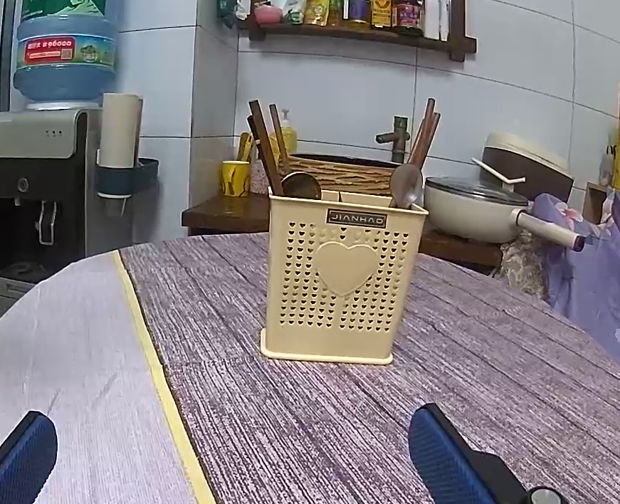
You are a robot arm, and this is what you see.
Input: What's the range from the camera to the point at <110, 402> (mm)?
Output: Roughly 300 mm.
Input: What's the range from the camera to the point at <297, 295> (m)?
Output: The depth is 0.393 m.
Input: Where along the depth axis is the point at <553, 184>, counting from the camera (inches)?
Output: It's 44.7 in away.
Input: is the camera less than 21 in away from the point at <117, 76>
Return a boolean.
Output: False
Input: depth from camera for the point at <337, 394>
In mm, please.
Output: It's 361 mm away.
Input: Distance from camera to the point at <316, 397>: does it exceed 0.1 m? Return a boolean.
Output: True
